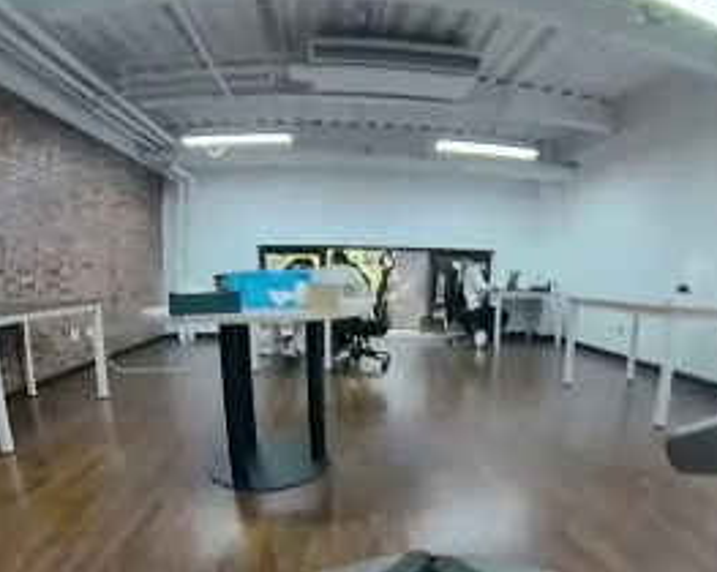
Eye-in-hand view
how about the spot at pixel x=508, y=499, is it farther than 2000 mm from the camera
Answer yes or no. no
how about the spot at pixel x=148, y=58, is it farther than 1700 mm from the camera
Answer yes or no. yes
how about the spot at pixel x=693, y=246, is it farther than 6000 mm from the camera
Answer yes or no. no
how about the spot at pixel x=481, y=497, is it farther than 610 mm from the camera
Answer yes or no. yes
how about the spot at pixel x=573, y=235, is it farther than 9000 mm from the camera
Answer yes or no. no
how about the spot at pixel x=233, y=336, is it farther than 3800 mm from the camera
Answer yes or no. no
